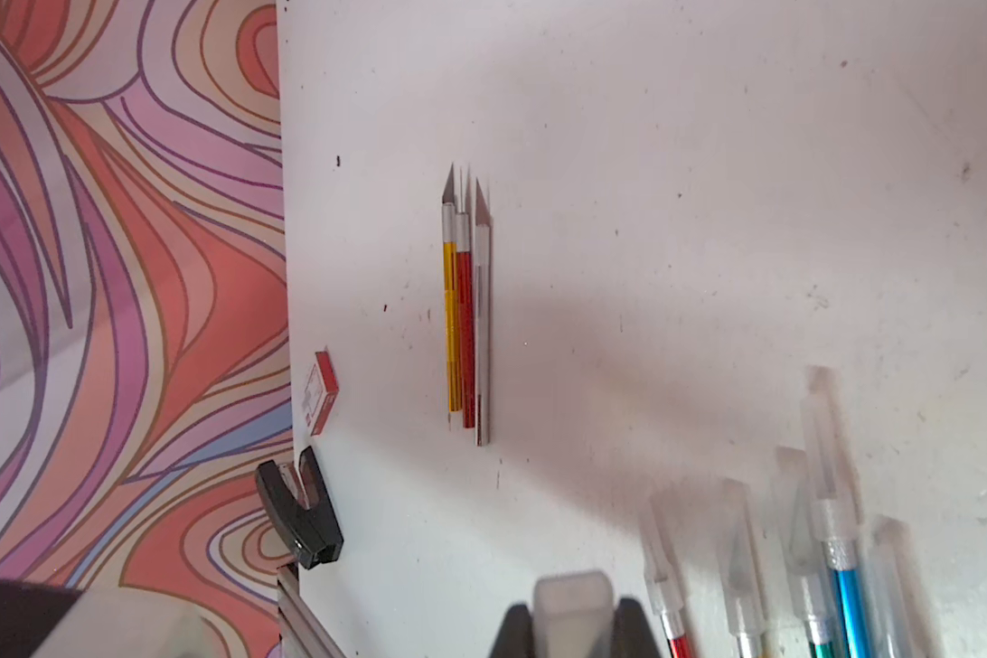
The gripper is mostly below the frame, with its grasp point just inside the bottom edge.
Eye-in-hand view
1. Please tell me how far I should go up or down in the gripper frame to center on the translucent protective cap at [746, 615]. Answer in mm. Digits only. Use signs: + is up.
-102
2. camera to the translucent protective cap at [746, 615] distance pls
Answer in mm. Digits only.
212
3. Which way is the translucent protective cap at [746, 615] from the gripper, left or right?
right
